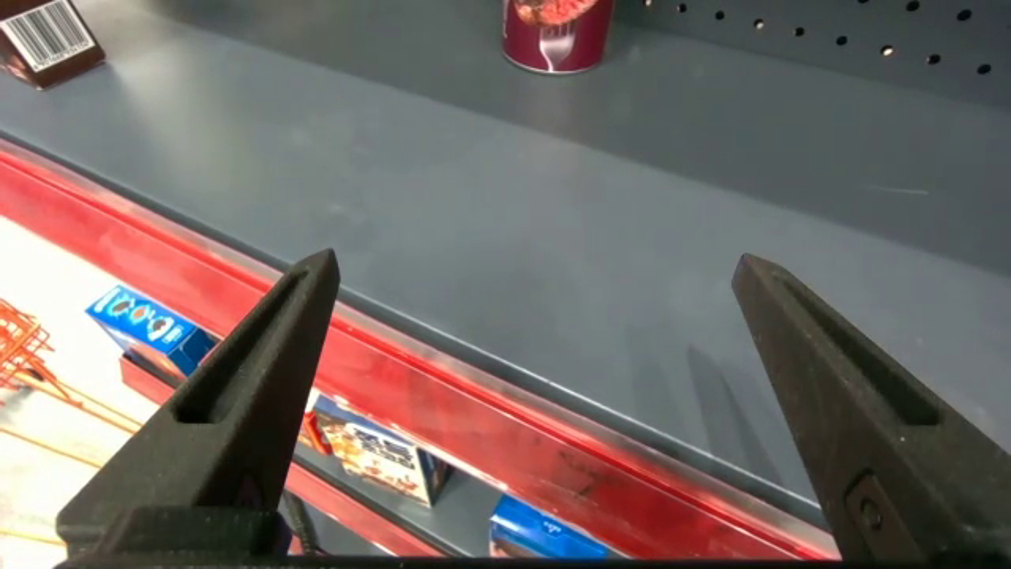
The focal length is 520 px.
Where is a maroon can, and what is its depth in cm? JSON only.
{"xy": [553, 29], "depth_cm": 30.4}
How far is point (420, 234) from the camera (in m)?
0.23
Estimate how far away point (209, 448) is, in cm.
7.0
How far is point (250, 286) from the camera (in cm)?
22.9
